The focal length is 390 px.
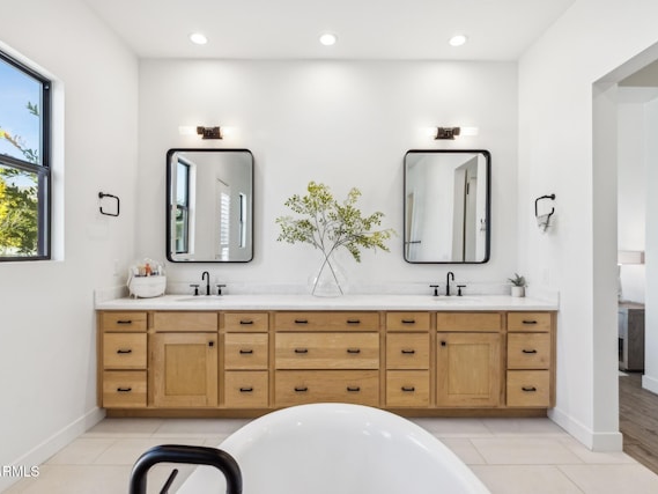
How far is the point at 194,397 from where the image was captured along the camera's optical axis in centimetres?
285

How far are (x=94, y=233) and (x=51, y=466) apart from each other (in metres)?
1.50

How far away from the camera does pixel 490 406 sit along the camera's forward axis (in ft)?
9.53

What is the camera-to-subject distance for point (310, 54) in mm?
3411

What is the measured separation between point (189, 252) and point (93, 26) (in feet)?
6.03

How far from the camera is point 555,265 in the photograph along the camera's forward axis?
2.95m

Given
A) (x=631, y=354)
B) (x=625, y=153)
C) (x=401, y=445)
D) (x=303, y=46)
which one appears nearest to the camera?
(x=401, y=445)

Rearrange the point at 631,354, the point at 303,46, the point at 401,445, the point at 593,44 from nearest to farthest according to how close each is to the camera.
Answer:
1. the point at 401,445
2. the point at 593,44
3. the point at 303,46
4. the point at 631,354

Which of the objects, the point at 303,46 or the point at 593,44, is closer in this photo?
the point at 593,44

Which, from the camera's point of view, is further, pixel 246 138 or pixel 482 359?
pixel 246 138

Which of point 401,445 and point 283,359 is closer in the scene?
point 401,445

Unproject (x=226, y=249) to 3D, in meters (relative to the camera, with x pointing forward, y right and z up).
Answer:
(3.43, -0.92, -0.02)

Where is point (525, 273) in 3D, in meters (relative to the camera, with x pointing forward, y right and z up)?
(3.39, 1.72, -0.23)

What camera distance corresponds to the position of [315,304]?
2.89 m

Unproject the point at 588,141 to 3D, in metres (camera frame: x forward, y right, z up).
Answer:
(2.57, 1.71, 0.70)

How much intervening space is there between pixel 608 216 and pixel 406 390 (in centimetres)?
180

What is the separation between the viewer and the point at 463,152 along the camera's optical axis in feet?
11.5

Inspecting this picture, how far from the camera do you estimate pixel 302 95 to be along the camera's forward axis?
349 cm

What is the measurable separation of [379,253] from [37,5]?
2914mm

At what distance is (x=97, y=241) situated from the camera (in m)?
2.87

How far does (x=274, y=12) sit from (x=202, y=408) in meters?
2.98

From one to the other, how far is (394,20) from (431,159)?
1.16 m

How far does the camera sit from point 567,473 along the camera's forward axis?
2.26 metres
